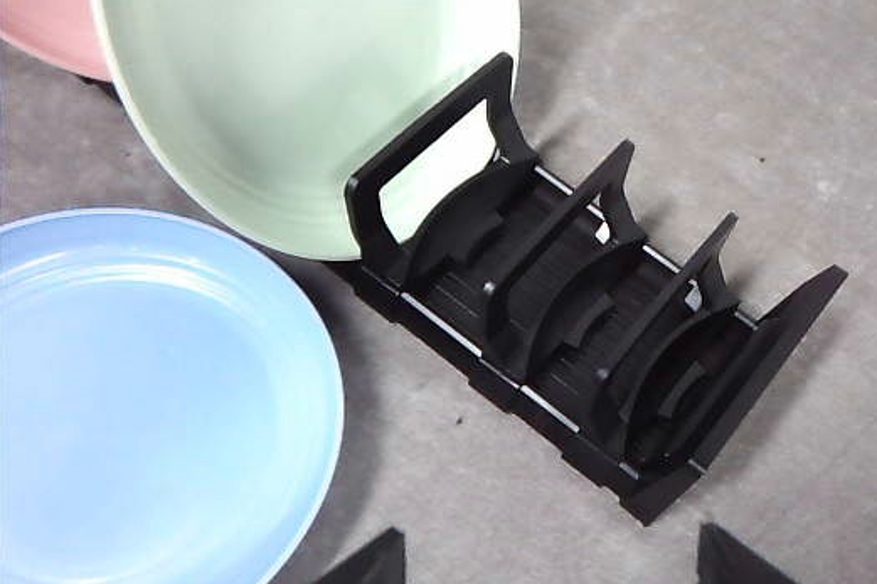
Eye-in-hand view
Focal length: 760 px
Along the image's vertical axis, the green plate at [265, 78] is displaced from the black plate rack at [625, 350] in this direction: up.
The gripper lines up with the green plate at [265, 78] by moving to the left.
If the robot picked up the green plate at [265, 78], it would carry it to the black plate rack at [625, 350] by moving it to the right in the frame.
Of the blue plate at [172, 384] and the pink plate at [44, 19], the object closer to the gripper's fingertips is the blue plate.
